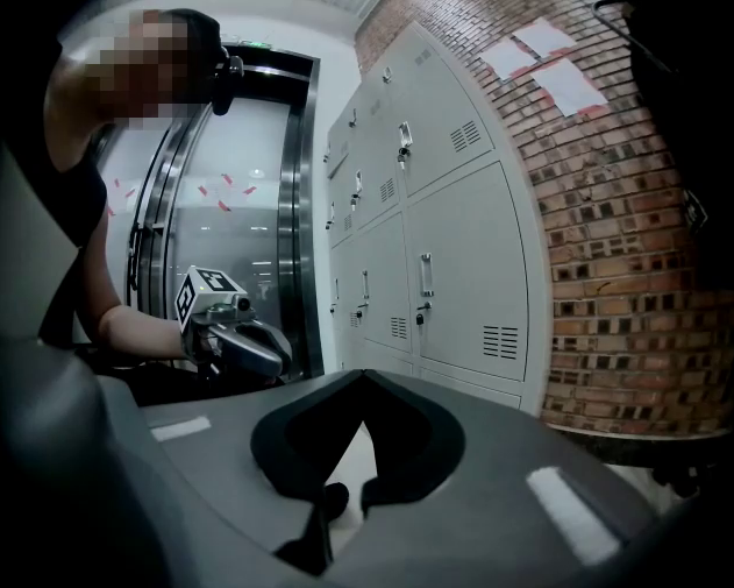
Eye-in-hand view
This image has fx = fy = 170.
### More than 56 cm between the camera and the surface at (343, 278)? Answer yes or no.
Yes.

